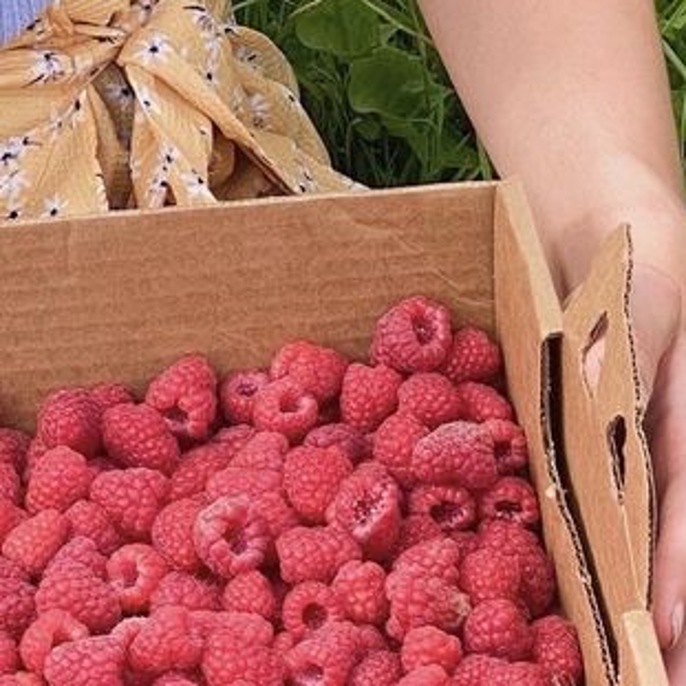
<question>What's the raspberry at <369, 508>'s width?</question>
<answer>1.8 cm.</answer>
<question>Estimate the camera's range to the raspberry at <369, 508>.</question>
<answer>92.3 cm.</answer>
